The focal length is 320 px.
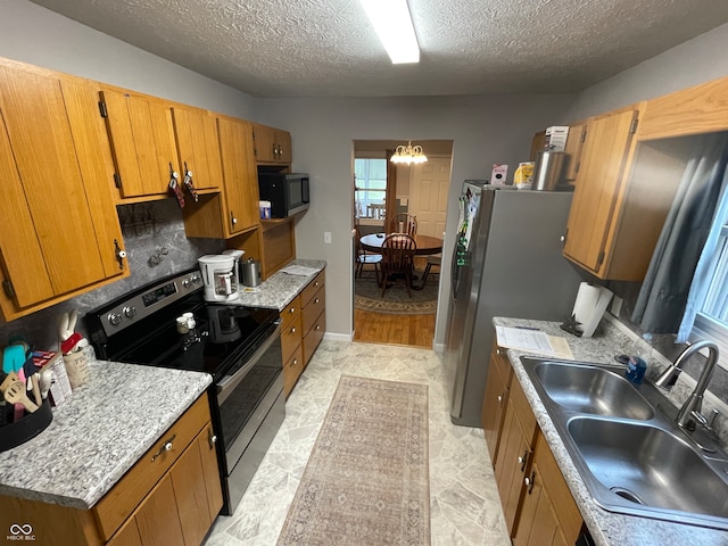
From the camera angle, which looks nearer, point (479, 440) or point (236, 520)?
point (236, 520)

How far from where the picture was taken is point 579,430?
1.29 metres

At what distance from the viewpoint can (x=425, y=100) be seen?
9.02 feet

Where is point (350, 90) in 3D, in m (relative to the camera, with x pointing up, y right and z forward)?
(1.47, -0.11, 2.58)

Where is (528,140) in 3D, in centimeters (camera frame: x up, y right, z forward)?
(110, 137, 268)

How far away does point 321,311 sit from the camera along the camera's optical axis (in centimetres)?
332

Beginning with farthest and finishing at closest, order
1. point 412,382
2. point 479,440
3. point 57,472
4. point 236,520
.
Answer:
point 412,382 → point 479,440 → point 236,520 → point 57,472

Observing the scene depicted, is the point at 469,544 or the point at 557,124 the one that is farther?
the point at 557,124

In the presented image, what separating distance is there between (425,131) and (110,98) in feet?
7.43

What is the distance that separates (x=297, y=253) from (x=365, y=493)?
2.23 m

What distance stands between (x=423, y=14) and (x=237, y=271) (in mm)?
1933

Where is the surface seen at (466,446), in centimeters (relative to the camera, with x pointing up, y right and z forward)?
(-120, 71, 222)

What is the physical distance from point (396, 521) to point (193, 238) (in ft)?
7.07

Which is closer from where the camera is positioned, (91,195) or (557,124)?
(91,195)

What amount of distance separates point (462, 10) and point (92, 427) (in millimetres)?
2049

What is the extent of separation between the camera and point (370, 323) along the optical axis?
3.99 m

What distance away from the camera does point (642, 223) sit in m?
1.38

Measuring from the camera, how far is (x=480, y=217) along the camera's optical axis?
197 cm

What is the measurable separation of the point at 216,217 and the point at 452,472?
221 cm

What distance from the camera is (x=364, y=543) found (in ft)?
5.30

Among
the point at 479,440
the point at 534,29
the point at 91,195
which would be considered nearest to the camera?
the point at 91,195

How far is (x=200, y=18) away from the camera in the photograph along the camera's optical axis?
4.45 ft

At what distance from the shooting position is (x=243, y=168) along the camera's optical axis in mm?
2211
